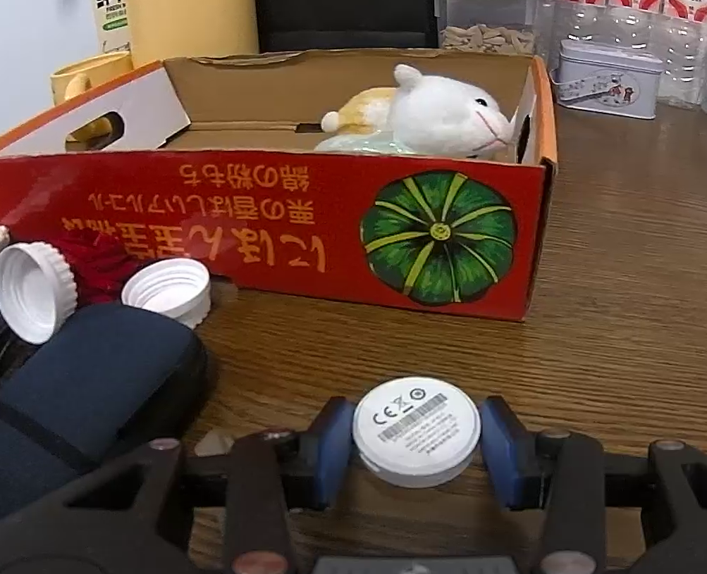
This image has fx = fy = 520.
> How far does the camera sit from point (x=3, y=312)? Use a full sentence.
Point (x=3, y=312) appears at a camera distance of 7.5 inches.
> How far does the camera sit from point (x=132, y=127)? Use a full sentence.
Point (x=132, y=127) appears at a camera distance of 15.3 inches.
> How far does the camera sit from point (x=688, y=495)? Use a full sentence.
Point (x=688, y=495) appears at a camera distance of 2.5 inches.
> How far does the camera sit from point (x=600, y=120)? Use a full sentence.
Point (x=600, y=120) appears at a camera distance of 17.2 inches.
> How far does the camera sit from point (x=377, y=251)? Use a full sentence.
Point (x=377, y=251) appears at a camera distance of 8.1 inches.
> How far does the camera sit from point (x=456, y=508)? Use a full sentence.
Point (x=456, y=508) appears at a camera distance of 5.5 inches.
